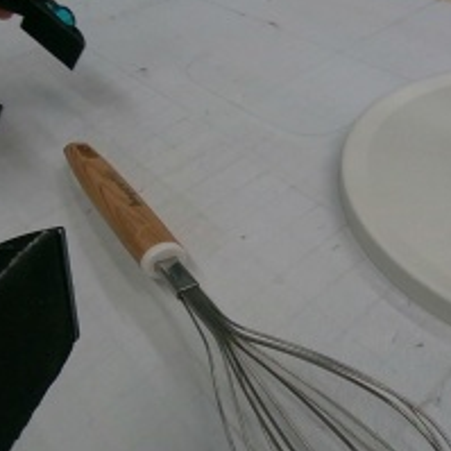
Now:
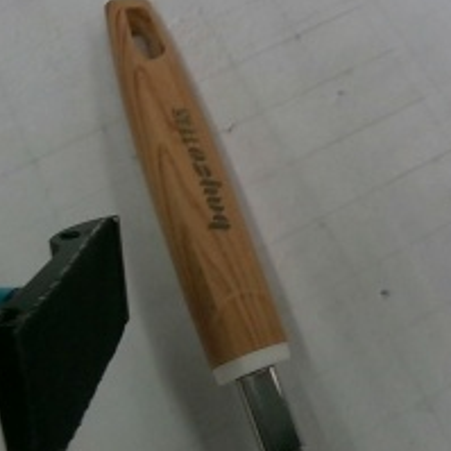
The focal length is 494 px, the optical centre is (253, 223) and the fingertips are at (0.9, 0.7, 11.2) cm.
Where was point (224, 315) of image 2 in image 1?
[142, 233]
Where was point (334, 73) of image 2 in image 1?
[195, 156]
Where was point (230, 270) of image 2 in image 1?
[143, 216]
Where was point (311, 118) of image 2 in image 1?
[186, 176]
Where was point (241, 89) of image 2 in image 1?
[145, 173]
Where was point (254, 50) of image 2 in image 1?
[150, 157]
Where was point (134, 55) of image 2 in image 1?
[82, 158]
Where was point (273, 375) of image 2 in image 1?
[181, 264]
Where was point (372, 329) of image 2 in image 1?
[239, 254]
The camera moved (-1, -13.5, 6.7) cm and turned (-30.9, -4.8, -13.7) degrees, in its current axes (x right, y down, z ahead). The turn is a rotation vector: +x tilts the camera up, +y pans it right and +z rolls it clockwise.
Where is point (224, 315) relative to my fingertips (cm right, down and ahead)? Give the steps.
Same point in image 1: (142, 233)
Lens distortion: small
Corrected for the turn = (142, 233) rotated by (30.9, 4.8, 13.7) degrees = (207, -82)
Shift in y = -82 - 315 = -397 px
Pixels from centre = -82 - 223 = -305 px
Depth = (focal length * move down - pixels from centre * move ahead) / shift = (494 * (-13.5) - (-305) * 6.7) / (-397) = (-6669 - (-2043.5)) / (-397) = -4625.5 / (-397) = 11.7 cm
Right of the camera = (x - centre x) * depth / focal length = (224 - 253) * 11.7 / 494 = -0.7 cm
Down from the camera = (y - centre y) * depth / focal length = (315 - 223) * 11.7 / 494 = 2.2 cm
Offset = (right, down, depth) - fingertips = (-0.7, 2.2, 11.7) - (0.9, 0.7, 11.2) = (-1.6, 1.5, 0.5) cm
Between the fingers? maybe
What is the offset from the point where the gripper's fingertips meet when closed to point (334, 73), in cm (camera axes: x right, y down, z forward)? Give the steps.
Same point in image 1: (195, 156)
Lens distortion: small
Corrected for the turn = (195, 156) rotated by (30.9, 4.8, 13.7) degrees = (288, -179)
Shift in y = -179 - 73 = -252 px
Pixels from centre = -179 - 223 = -402 px
Depth = (focal length * move down - pixels from centre * move ahead) / shift = (494 * (-13.5) - (-402) * 6.7) / (-252) = (-6669 - (-2693.4)) / (-252) = -3975.6 / (-252) = 15.8 cm
Right of the camera = (x - centre x) * depth / focal length = (334 - 253) * 15.8 / 494 = 2.6 cm
Down from the camera = (y - centre y) * depth / focal length = (73 - 223) * 15.8 / 494 = -4.8 cm
Offset = (right, down, depth) - fingertips = (2.6, -4.8, 15.8) - (0.9, 0.7, 11.2) = (1.7, -5.5, 4.6) cm
Between the fingers? no
